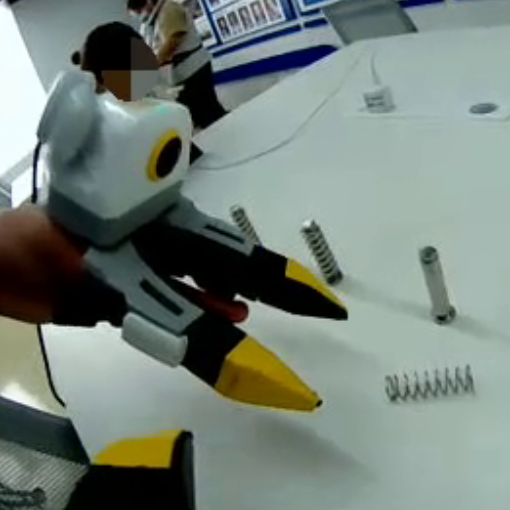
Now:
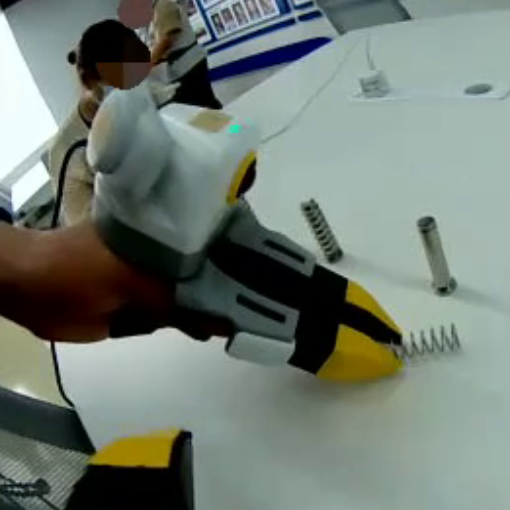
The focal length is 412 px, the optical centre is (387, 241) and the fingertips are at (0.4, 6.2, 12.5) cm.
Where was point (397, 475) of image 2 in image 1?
[397, 498]
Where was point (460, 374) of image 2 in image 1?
[459, 403]
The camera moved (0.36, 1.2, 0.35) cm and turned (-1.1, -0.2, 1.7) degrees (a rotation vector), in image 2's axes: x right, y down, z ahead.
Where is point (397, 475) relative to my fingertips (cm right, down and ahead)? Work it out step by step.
Match in image 1: (397, 498)
Lens distortion: too large to triangulate
Depth by eye ≈ 18.7 cm
Right of the camera ≈ 0.5 cm
Down from the camera ≈ 12.0 cm
Offset = (right, down, depth) - fingertips = (0.5, 12.0, 18.7) - (0.4, 6.2, 12.5) = (0.1, 5.8, 6.2) cm
Between the fingers? no
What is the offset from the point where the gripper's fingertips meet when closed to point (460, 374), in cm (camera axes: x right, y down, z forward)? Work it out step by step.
Match in image 1: (459, 403)
Lens distortion: too large to triangulate
Depth by eye ≈ 22.5 cm
Right of the camera ≈ 4.2 cm
Down from the camera ≈ 7.6 cm
Offset = (right, down, depth) - fingertips = (4.2, 7.6, 22.5) - (0.4, 6.2, 12.5) = (3.8, 1.4, 10.0) cm
Between the fingers? no
